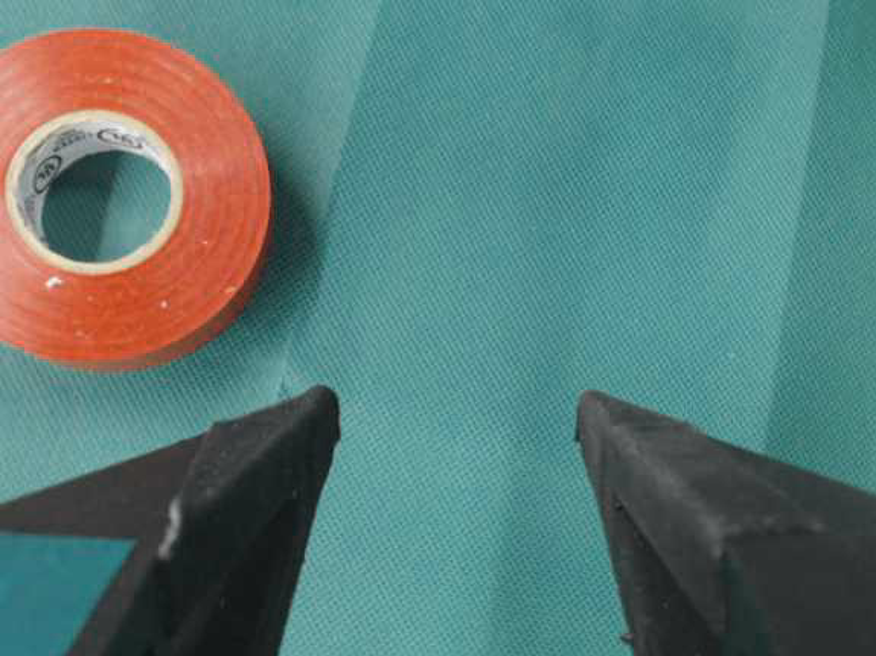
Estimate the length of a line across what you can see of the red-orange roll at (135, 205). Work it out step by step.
Physical size ~ 7.4 cm
Edges: (135, 34), (135, 367)
Apparent size = 367 - 34 = 333 px
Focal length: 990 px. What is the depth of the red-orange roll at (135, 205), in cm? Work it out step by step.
Depth = focal length * physical size / apparent size = 990 * 7.4 / 333 = 22.0 cm
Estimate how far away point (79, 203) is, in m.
0.23
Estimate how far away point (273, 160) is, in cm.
23.9
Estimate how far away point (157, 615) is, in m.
0.08
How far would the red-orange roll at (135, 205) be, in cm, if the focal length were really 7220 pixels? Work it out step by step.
Depth = focal length * physical size / apparent size = 7220 * 7.4 / 333 = 160.4 cm
